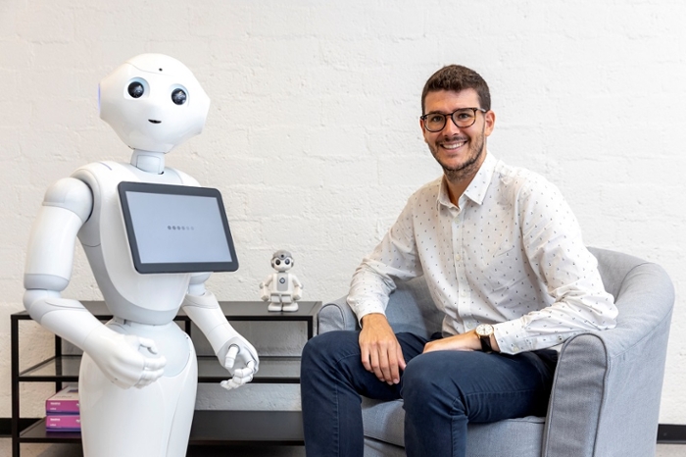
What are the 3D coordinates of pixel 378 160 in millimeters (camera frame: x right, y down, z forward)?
(148, -282, 2830)

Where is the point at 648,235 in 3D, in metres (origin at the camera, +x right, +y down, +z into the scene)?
(1.25, 0.03, 2.81)

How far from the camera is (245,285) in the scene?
9.50 feet

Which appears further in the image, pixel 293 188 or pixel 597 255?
pixel 293 188

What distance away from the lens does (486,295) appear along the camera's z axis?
6.63 ft

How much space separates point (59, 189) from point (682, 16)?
2.49 metres

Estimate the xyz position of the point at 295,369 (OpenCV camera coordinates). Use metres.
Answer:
(-0.19, 0.55, 2.67)

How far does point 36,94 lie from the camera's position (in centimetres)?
283

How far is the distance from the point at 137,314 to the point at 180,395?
0.68 ft

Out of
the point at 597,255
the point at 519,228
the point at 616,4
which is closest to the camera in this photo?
the point at 519,228

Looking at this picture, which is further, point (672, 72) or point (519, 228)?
point (672, 72)

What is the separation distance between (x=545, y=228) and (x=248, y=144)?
141 cm

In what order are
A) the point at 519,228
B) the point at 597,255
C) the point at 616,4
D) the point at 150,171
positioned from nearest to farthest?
the point at 150,171
the point at 519,228
the point at 597,255
the point at 616,4

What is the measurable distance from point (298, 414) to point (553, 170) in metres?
1.44

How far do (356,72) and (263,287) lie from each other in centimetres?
97

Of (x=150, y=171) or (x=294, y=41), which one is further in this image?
(x=294, y=41)

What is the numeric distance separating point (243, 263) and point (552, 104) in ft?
4.70

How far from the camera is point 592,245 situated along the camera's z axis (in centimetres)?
283

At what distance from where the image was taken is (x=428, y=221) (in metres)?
2.18

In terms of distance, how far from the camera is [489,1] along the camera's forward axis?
2.77 metres

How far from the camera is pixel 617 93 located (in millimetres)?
2768

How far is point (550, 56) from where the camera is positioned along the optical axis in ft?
9.09

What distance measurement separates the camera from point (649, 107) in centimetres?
277
